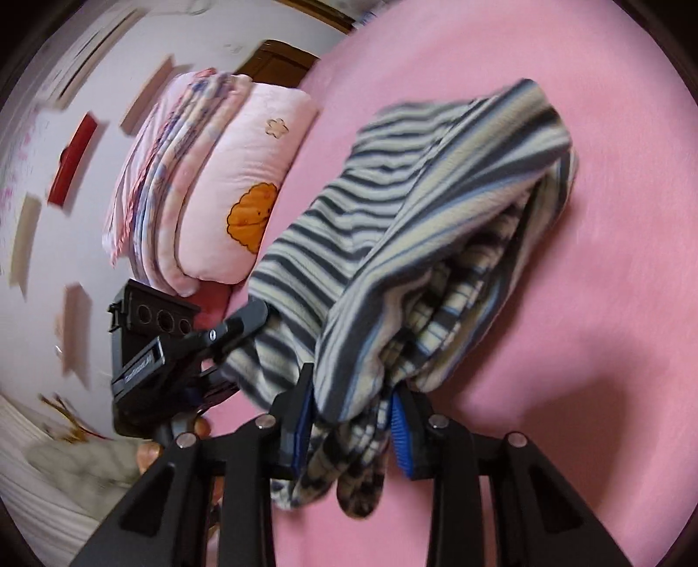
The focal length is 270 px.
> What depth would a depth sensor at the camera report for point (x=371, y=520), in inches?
7
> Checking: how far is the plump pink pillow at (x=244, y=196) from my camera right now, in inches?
23
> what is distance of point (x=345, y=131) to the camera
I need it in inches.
17
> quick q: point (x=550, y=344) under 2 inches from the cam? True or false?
False.
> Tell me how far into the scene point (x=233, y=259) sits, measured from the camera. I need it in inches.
24
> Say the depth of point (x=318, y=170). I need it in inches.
19
